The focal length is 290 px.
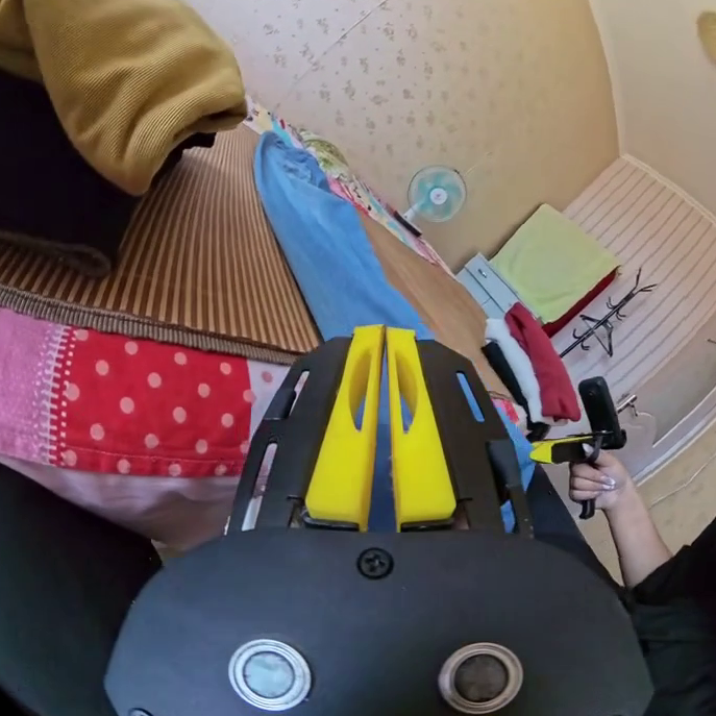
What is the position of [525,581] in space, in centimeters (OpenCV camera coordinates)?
(3.0, 4.4, 4.1)

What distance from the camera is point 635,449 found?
5.032ft

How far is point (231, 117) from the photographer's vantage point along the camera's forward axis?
0.156 m

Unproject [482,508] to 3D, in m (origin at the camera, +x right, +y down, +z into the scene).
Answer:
(0.028, 0.036, 0.061)

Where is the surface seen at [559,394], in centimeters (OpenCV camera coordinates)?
(61.2, 12.3, 77.1)

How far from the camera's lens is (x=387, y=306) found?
435 millimetres

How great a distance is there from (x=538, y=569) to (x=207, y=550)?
0.217ft

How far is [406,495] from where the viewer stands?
0.066 meters

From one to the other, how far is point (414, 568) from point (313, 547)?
0.065 feet

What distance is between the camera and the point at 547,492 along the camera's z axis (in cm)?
44.5

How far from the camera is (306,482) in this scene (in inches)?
2.76

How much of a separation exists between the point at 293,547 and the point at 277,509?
1.4 centimetres

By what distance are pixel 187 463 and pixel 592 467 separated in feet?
1.618

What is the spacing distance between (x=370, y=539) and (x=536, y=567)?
0.034 m

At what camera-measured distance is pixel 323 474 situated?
0.072 m

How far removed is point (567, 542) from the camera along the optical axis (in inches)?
13.45

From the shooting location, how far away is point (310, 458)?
75 mm
